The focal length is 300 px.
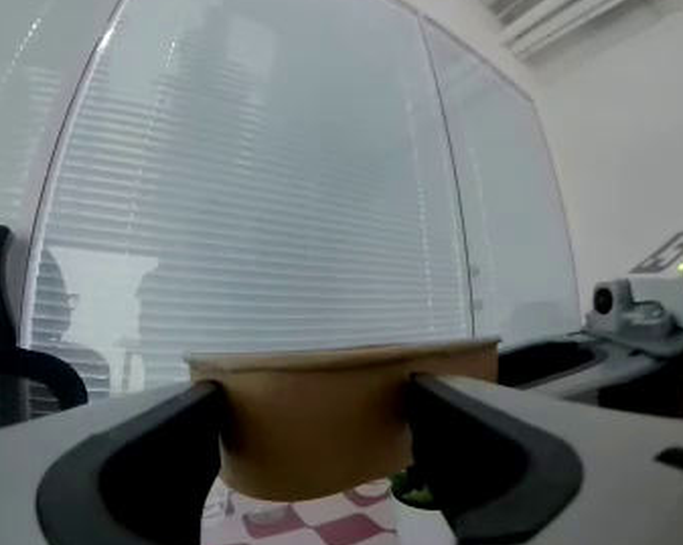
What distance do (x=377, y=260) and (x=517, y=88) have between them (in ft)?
5.09

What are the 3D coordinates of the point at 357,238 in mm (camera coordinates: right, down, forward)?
(38, -80, 706)

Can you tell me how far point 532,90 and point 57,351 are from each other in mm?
2419

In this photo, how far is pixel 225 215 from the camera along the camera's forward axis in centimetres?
54.8

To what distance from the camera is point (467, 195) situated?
3.195 ft

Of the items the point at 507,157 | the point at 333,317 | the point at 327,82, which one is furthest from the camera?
the point at 507,157

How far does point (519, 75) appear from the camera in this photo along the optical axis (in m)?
1.52

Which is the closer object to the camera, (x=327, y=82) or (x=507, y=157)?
(x=327, y=82)

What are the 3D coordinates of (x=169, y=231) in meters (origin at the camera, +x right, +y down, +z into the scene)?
(-0.305, -0.069, 0.489)

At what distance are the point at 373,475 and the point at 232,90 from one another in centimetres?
71.8

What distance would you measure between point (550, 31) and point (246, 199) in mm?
2066

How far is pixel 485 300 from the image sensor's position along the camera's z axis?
3.103 ft

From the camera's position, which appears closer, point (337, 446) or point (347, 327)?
point (337, 446)

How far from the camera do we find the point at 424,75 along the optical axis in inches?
37.82

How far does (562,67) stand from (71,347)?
8.670ft

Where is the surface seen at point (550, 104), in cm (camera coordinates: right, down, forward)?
(137.7, -105.1, 162.4)

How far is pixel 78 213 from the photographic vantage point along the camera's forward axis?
40.2 cm

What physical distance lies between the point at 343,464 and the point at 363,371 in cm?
3.0

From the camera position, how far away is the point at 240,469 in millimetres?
87

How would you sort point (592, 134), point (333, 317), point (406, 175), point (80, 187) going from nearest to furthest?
1. point (80, 187)
2. point (333, 317)
3. point (406, 175)
4. point (592, 134)

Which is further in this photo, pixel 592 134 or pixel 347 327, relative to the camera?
pixel 592 134

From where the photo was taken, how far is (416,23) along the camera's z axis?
3.327 feet

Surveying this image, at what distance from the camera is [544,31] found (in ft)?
4.42
